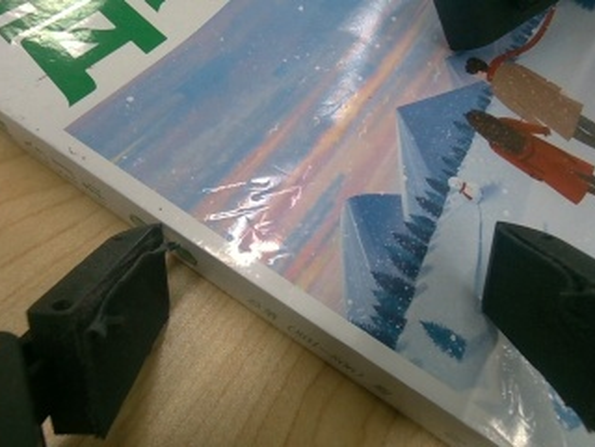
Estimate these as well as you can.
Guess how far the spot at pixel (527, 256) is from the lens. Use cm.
7.8 centimeters
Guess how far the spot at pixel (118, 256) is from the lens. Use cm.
7.1 centimeters
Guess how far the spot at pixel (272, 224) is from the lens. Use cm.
10.0 centimeters
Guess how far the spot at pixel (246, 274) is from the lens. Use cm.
9.2 centimeters
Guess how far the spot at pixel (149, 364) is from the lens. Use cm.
9.3 centimeters
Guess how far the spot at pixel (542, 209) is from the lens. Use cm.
10.9 centimeters
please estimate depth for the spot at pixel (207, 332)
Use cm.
9.9 centimeters
